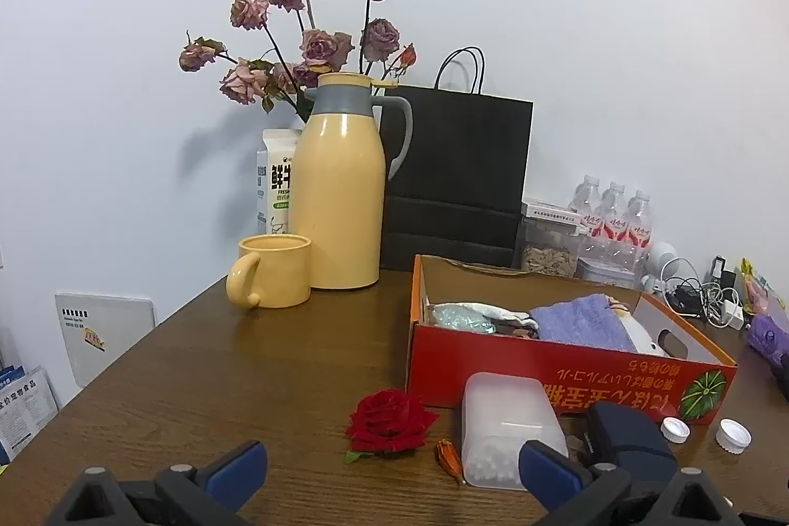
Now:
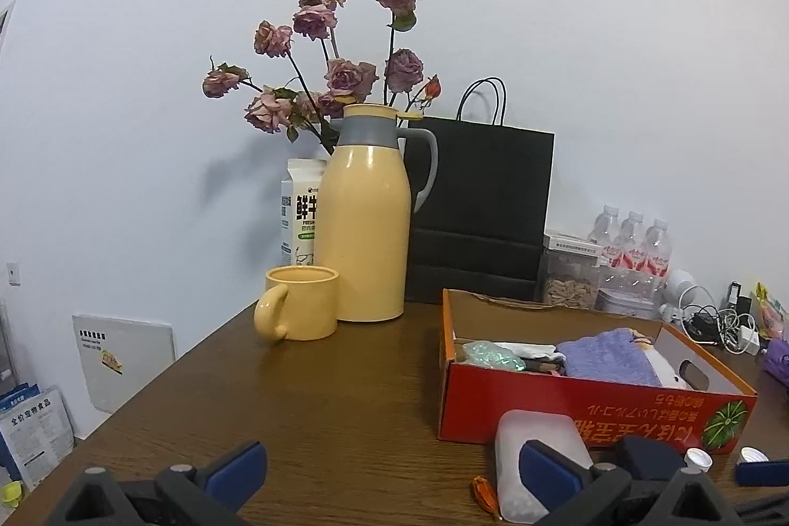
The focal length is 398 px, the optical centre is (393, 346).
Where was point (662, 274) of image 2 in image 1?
[644, 245]
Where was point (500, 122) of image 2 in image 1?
[478, 90]
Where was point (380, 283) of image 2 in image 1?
[354, 250]
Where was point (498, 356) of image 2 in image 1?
[467, 320]
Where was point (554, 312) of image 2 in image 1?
[528, 279]
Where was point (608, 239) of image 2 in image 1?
[589, 209]
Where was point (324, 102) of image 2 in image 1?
[299, 72]
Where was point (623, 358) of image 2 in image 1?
[597, 324]
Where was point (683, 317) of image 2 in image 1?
[665, 289]
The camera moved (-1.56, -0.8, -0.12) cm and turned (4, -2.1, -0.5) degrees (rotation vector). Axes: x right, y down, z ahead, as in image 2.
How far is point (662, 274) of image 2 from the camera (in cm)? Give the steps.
Same point in image 1: (644, 245)
Lens distortion: too large to triangulate
Depth by eye ≈ 67.5 cm
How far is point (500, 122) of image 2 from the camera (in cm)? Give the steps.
Same point in image 1: (478, 90)
Lens distortion: too large to triangulate
Depth by eye ≈ 65.8 cm
